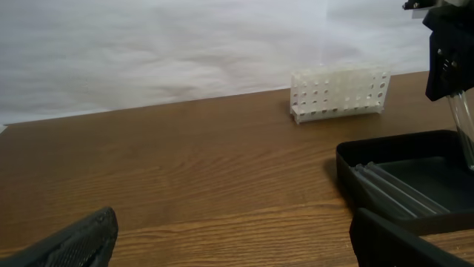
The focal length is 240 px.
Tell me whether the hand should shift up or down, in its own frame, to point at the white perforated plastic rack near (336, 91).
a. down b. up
a.
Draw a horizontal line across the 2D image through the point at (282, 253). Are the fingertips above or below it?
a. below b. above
b.
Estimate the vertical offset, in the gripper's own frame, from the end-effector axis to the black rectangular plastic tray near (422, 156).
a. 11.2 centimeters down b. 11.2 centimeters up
a.
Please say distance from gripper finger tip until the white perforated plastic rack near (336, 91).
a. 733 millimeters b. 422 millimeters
b.
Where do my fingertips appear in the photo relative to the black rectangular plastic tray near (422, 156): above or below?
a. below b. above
a.
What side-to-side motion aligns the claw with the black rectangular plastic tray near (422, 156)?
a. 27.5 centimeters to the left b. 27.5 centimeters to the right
b.
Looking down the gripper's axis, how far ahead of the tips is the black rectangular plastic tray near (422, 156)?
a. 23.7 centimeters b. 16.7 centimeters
a.
